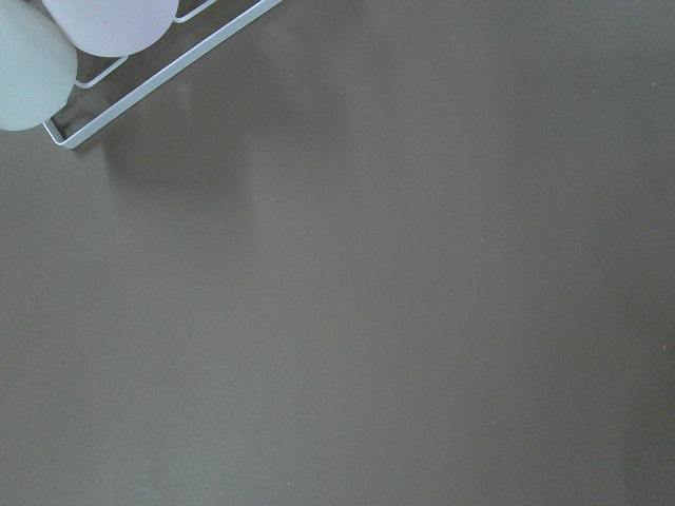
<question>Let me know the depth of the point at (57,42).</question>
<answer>about 284 millimetres</answer>
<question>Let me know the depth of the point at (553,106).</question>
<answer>about 358 millimetres</answer>
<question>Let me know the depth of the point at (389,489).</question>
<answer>about 369 millimetres</answer>
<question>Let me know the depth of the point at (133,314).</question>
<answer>about 381 millimetres</answer>
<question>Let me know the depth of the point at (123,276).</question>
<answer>about 381 millimetres</answer>
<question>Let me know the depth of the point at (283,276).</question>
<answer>about 373 millimetres</answer>
